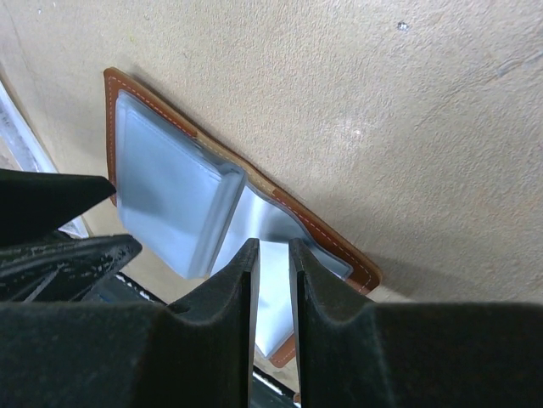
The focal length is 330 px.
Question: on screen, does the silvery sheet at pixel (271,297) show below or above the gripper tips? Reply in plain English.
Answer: The silvery sheet at pixel (271,297) appears below the gripper tips in the photo.

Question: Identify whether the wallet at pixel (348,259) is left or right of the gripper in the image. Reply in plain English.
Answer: With respect to the fingers, the wallet at pixel (348,259) is located on the right.

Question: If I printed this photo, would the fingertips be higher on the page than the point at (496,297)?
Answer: Yes.

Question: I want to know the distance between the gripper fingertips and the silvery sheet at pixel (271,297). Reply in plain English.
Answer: The separation between the fingertips and the silvery sheet at pixel (271,297) measures 0.040 metres.

